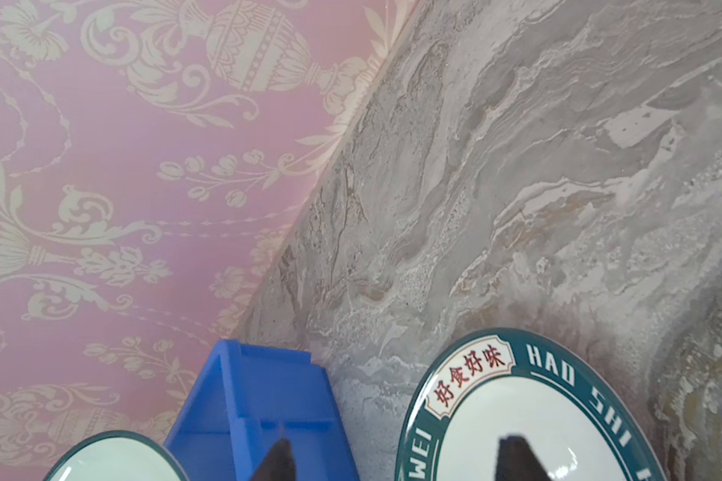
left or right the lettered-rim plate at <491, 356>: Right.
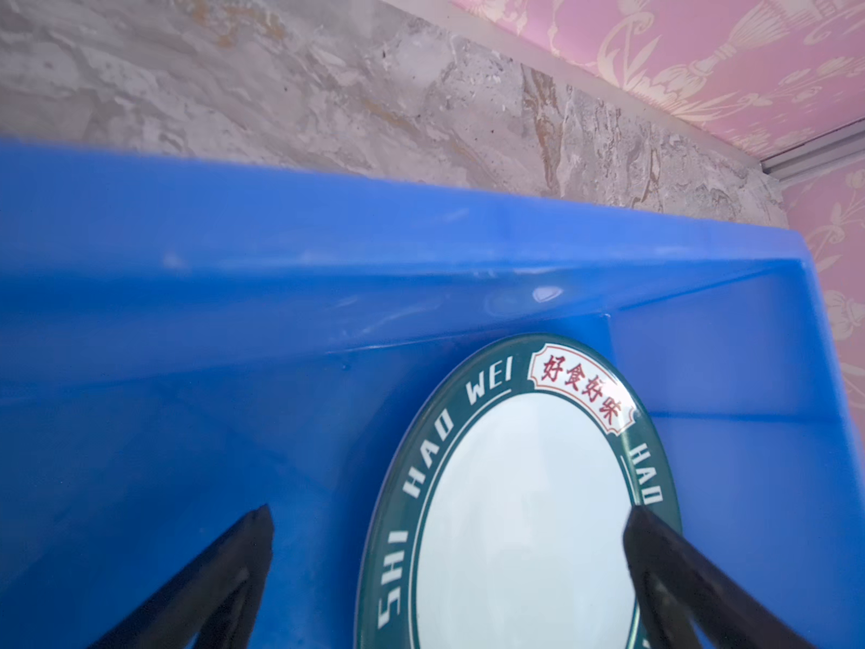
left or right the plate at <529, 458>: Right.
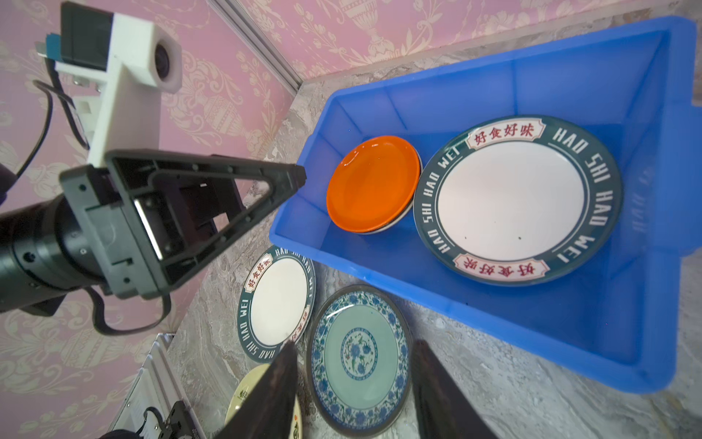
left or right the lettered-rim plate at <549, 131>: Right.
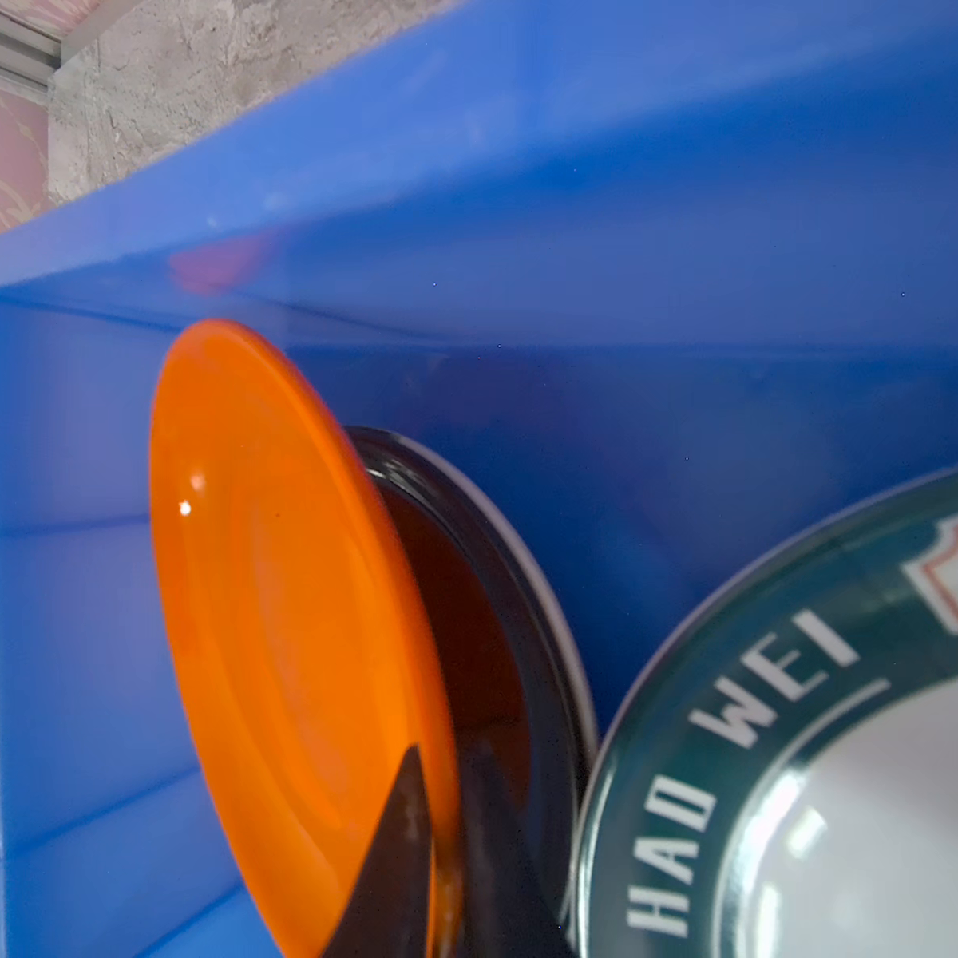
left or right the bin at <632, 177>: Right.
